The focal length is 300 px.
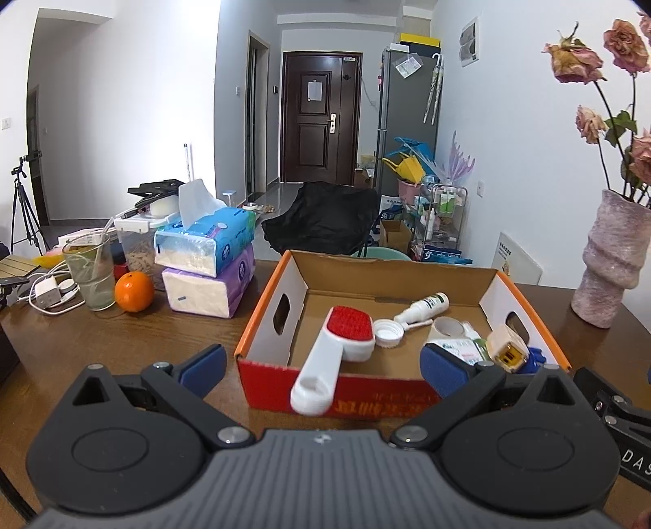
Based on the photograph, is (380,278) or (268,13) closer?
(380,278)

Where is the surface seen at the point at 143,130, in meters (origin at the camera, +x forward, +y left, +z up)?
(2.271, 1.697, 1.320)

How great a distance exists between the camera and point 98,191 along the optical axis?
2.577 metres

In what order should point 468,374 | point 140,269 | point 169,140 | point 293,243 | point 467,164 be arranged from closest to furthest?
1. point 468,374
2. point 140,269
3. point 293,243
4. point 467,164
5. point 169,140

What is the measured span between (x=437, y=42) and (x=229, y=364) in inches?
126.89

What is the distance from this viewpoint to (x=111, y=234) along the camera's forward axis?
0.410 metres

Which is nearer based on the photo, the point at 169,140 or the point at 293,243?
the point at 293,243

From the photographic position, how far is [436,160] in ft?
8.328

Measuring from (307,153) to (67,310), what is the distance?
14.411 feet

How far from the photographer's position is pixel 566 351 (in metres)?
0.340

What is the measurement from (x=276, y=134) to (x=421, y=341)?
432.9cm

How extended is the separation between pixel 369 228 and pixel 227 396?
4.388ft

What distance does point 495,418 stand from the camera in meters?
0.059

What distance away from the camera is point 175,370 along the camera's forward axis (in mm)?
96

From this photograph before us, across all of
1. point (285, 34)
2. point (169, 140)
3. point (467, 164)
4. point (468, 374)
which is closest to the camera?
point (468, 374)

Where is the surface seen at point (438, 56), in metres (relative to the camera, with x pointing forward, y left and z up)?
(2.184, -1.073, 2.016)

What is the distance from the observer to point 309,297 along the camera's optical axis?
17.74 inches

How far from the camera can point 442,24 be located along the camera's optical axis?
79.48 inches

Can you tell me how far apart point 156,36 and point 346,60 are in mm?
2746

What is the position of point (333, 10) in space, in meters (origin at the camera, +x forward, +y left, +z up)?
(3.007, -0.128, 3.541)

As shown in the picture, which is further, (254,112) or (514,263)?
(254,112)

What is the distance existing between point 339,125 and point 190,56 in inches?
101.75

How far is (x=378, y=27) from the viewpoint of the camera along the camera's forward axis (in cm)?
328.2
